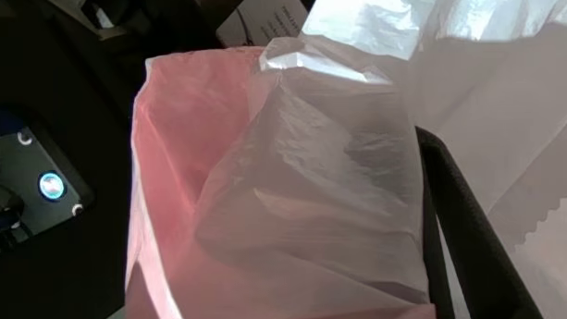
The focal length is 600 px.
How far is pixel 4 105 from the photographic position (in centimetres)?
29.0

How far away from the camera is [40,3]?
0.356 m

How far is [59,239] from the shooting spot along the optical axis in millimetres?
267

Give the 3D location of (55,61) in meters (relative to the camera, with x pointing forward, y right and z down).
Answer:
(0.335, -0.122, -0.053)

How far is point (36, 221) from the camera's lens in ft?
1.244

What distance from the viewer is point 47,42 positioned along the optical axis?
33.7 centimetres

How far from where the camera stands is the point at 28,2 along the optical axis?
34.9cm

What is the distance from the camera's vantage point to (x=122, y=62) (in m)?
0.416

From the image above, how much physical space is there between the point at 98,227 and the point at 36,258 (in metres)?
0.041

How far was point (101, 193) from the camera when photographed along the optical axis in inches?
12.05

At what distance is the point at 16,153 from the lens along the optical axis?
1.215 ft

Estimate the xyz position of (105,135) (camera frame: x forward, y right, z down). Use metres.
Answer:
(0.336, -0.095, -0.013)

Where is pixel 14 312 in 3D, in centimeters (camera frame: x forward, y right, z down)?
(22.8, -9.7, 5.6)
